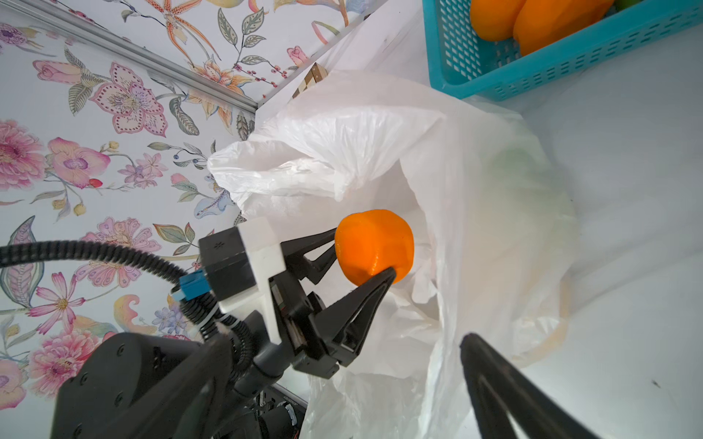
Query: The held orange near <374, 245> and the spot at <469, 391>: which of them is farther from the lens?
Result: the held orange near <374, 245>
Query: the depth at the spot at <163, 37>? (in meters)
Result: 0.603 m
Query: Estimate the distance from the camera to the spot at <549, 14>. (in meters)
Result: 0.226 m
